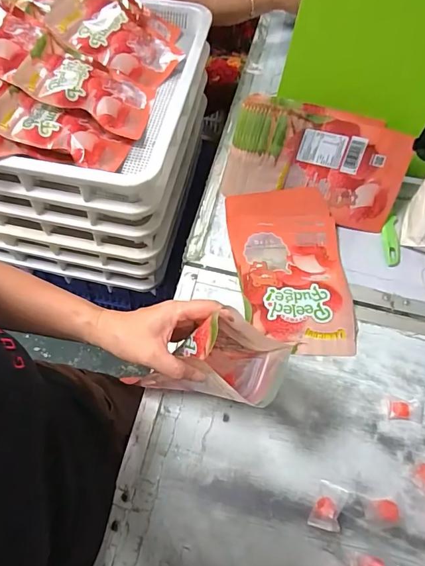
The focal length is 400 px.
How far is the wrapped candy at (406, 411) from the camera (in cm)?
52.5
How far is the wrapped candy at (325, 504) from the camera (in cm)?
46.7
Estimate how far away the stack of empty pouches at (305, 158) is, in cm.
66.2
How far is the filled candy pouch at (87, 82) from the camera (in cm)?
67.9
